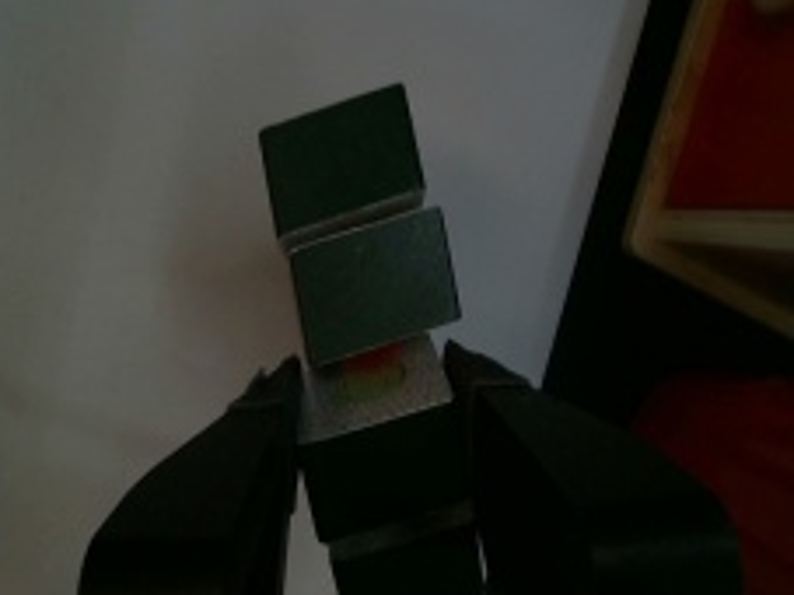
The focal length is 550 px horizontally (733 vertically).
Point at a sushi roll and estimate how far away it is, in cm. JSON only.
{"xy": [365, 271], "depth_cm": 11.3}
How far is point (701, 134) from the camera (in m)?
0.204
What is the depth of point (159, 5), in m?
0.198
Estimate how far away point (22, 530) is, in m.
0.214
